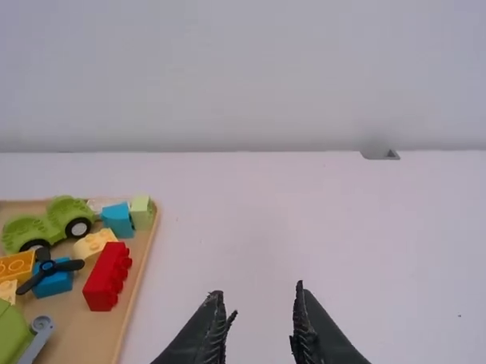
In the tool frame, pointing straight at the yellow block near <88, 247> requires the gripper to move down.
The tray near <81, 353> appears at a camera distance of 269 mm.
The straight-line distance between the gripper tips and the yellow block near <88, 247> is 312 mm.
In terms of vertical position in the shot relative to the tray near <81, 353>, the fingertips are further up.
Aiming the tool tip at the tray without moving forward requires 152 mm left and 170 mm down.
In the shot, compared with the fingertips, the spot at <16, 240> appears higher.
